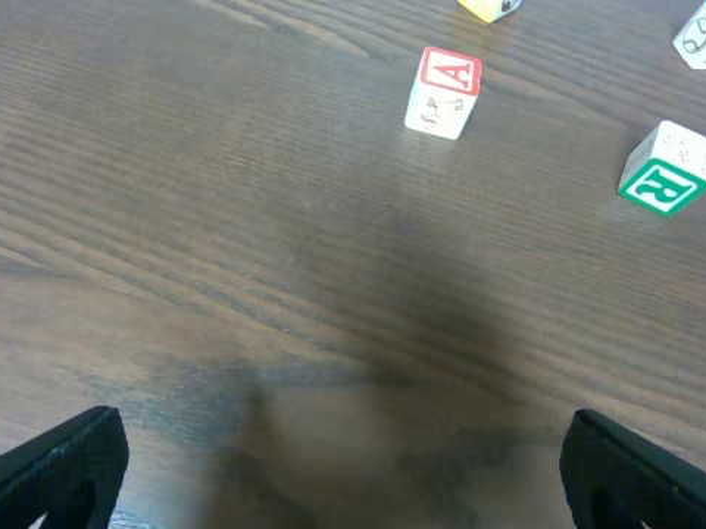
end-effector offset to the green-faced cube near column 671, row 162 ... Right by 158 millimetres, up by 17 millimetres and forward by 155 millimetres
